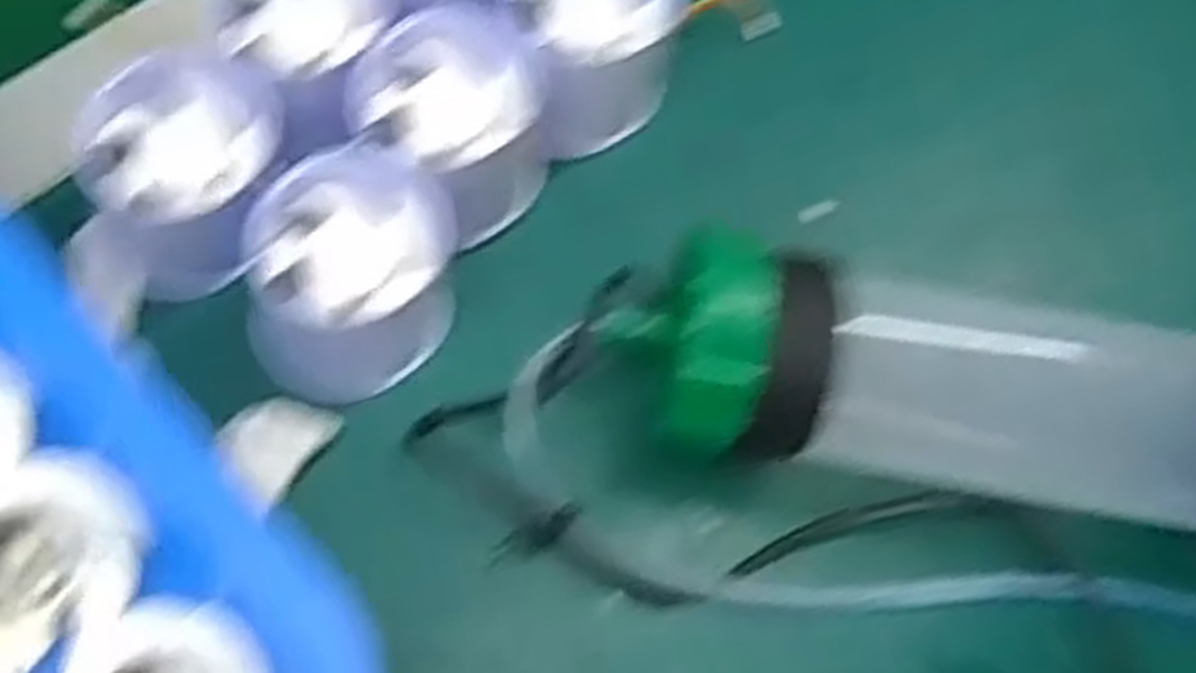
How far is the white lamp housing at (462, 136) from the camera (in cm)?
38.4
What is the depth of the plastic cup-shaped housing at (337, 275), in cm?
36.0
